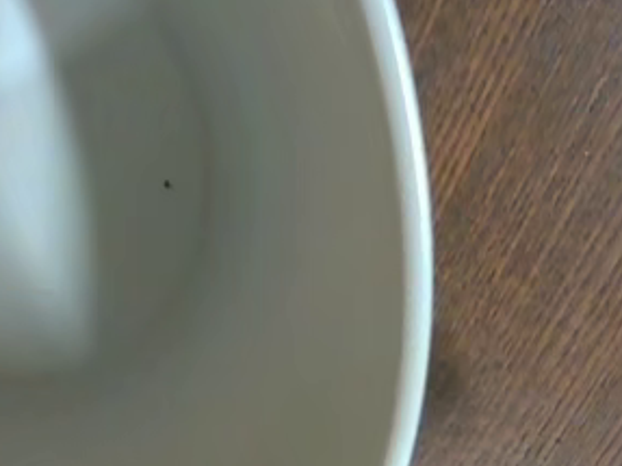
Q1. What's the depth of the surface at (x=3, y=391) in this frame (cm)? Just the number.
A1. 14.8

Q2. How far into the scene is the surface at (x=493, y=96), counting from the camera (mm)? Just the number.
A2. 116

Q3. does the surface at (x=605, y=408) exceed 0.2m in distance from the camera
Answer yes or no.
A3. no

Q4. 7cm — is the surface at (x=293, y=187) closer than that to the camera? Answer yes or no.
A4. no

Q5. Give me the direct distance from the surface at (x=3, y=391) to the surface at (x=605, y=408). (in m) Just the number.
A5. 0.122

